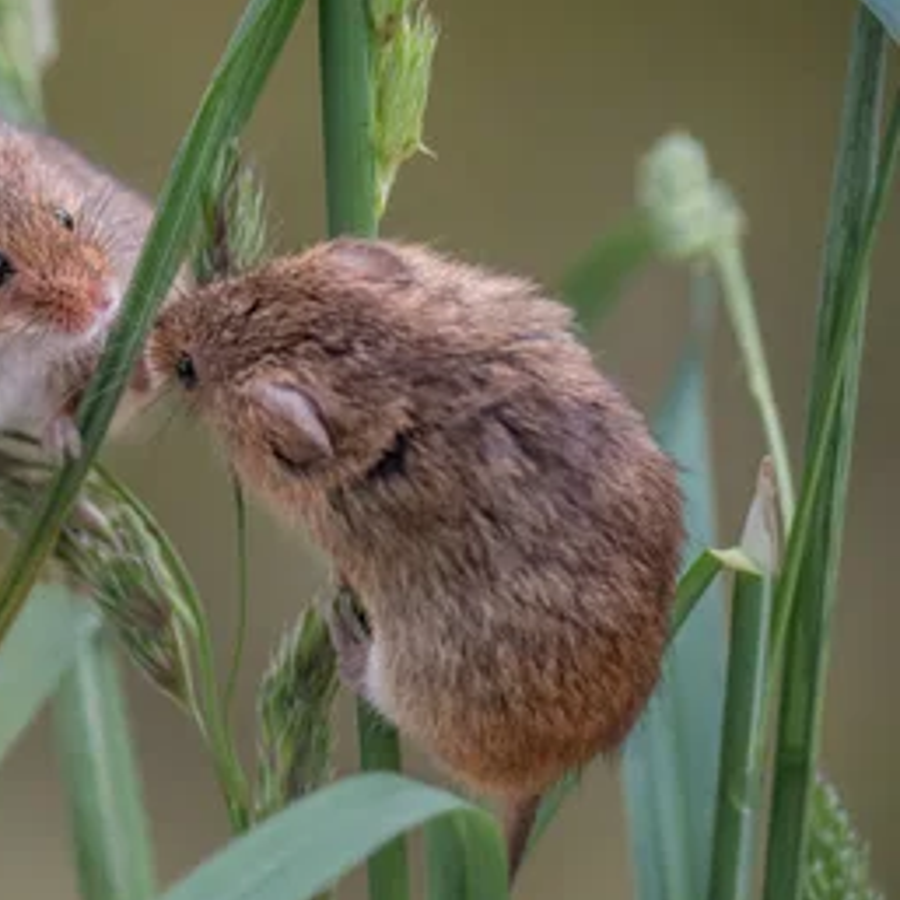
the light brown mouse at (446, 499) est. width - 3.2 cm.
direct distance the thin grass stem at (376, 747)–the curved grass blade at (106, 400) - 3.8 cm.
